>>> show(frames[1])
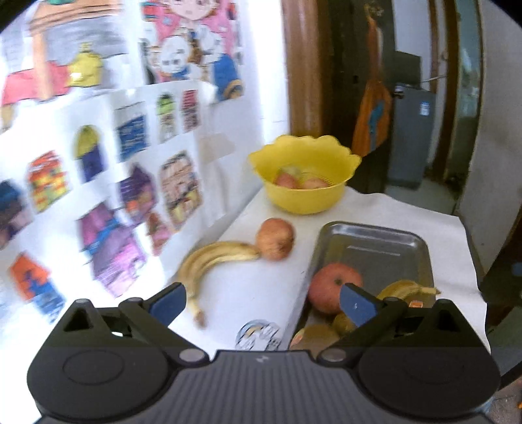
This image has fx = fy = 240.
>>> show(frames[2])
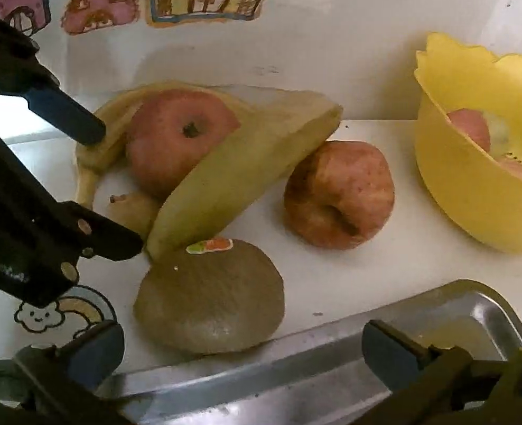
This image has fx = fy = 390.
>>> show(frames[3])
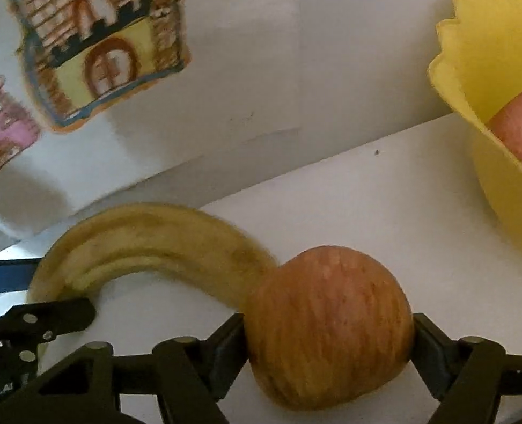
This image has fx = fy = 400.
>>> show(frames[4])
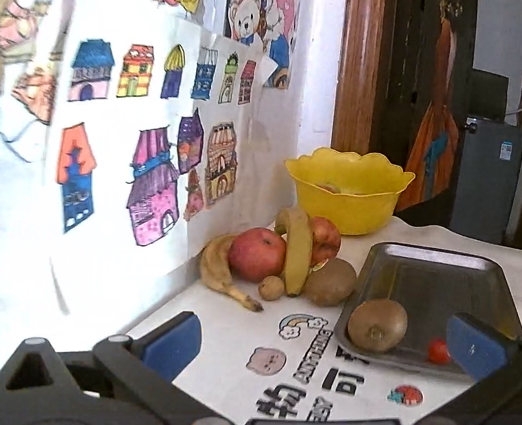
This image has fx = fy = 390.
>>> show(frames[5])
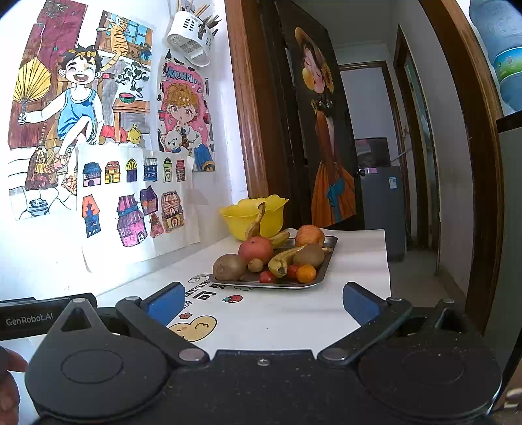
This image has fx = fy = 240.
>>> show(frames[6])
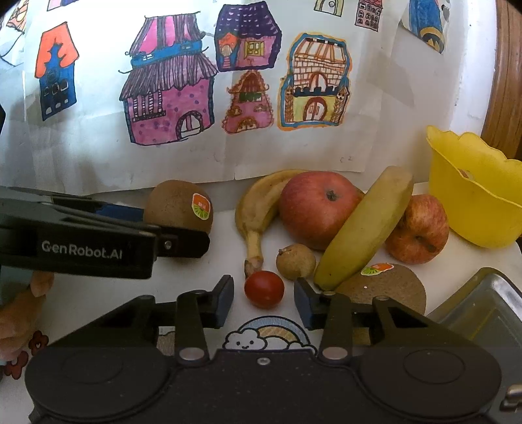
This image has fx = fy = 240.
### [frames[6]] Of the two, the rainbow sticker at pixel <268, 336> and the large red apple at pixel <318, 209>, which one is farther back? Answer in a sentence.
Between the rainbow sticker at pixel <268, 336> and the large red apple at pixel <318, 209>, the more distant from the lens is the large red apple.

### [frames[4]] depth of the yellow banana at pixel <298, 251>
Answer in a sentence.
From the lens, the yellow banana at pixel <298, 251> is about 17.5 inches away.

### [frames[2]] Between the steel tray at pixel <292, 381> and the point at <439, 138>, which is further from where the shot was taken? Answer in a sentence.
From the camera's viewpoint, the farther of the point at <439, 138> and the steel tray at pixel <292, 381> is the point at <439, 138>.

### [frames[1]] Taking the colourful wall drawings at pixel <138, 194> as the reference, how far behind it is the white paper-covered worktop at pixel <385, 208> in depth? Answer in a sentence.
Taking the colourful wall drawings at pixel <138, 194> as the reference, the white paper-covered worktop at pixel <385, 208> is farther away by 8.8 inches.

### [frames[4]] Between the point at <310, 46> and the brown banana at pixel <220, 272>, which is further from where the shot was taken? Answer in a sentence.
Comparing the brown banana at pixel <220, 272> with the point at <310, 46>, the object at greater depth is the point at <310, 46>.

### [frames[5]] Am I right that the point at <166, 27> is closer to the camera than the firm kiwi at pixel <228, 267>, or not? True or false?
false

